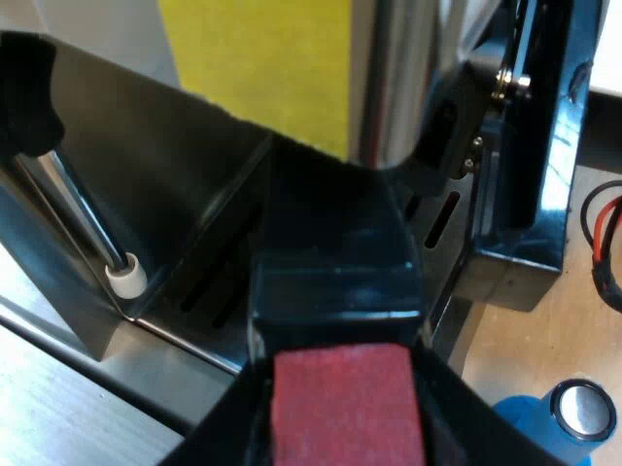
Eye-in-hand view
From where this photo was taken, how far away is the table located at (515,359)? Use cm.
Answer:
about 30.0 cm
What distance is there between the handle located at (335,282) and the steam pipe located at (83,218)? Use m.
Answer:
about 0.138 m
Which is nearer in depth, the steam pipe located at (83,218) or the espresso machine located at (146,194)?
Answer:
the steam pipe
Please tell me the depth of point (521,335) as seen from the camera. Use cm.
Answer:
about 30.7 cm
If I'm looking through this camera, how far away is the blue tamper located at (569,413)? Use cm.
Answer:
about 21.8 cm
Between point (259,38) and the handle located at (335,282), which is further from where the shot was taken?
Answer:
the handle located at (335,282)
